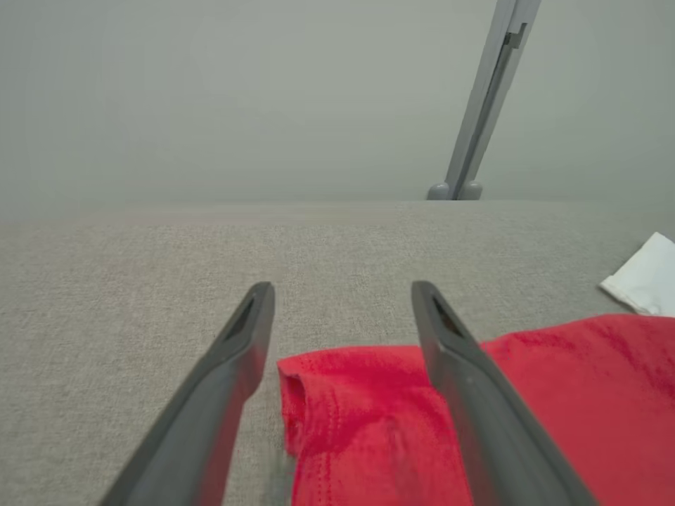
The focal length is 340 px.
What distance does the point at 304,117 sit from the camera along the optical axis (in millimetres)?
553

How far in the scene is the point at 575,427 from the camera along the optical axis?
16.1 centimetres

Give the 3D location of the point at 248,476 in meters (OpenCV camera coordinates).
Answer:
(-0.039, 0.099, 0.148)

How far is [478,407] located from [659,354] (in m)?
0.192

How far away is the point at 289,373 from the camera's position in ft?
0.551

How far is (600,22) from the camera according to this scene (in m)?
0.512

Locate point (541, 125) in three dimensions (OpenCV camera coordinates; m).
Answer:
(0.370, -0.233, 0.612)

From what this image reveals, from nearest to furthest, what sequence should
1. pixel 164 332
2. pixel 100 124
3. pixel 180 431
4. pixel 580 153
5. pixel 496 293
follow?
pixel 180 431
pixel 164 332
pixel 496 293
pixel 100 124
pixel 580 153

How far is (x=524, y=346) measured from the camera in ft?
0.636

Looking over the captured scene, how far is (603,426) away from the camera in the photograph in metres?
0.162

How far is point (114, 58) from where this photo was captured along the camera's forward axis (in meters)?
0.473

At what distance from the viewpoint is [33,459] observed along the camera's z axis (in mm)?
150

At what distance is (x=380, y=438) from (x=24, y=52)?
0.632 meters

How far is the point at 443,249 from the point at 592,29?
52.3 centimetres

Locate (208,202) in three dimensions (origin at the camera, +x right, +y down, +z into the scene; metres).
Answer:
(-0.228, -0.090, 0.621)

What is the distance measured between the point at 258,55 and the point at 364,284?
0.410 meters

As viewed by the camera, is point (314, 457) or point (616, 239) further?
point (616, 239)

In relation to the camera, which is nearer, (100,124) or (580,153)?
(100,124)

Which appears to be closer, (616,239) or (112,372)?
(112,372)

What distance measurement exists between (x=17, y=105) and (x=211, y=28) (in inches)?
11.85

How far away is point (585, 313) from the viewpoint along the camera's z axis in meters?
0.230

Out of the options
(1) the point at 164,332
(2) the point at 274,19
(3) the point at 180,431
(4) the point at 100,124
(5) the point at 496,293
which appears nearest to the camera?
(3) the point at 180,431

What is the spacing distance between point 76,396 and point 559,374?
259 millimetres
